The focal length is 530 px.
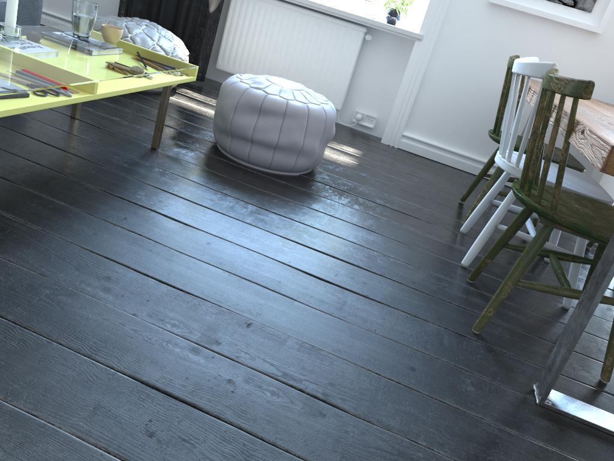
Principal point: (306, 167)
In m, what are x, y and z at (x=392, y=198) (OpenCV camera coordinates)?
(0.43, 0.15, 2.65)

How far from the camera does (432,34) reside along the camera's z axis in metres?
3.43

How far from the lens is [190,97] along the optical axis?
337cm

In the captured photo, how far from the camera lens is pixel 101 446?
94 cm

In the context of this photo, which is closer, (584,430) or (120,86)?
(584,430)

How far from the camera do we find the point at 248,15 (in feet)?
12.4

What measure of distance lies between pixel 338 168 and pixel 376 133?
1.05m

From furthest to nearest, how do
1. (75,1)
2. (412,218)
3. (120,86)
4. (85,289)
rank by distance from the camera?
(412,218)
(75,1)
(120,86)
(85,289)

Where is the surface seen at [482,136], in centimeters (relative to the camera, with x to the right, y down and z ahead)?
(117, -21, 352)

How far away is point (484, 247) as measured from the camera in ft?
7.78

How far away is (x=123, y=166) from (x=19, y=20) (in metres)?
1.34

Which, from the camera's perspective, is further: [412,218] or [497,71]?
[497,71]

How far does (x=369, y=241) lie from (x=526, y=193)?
66 cm

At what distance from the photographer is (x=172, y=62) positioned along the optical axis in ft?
28.3

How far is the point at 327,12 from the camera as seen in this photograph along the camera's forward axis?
11.7ft

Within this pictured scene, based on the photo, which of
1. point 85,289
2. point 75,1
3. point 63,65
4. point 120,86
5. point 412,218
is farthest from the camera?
point 63,65

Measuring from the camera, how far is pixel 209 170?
2.32m

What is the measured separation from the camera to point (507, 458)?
1.19 meters

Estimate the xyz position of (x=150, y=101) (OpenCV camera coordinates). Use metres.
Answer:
(-0.90, -0.38, 3.03)

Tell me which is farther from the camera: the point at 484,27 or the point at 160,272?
the point at 484,27

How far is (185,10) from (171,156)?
1733 millimetres

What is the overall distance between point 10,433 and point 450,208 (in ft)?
7.35

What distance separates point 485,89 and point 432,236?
1.52 m
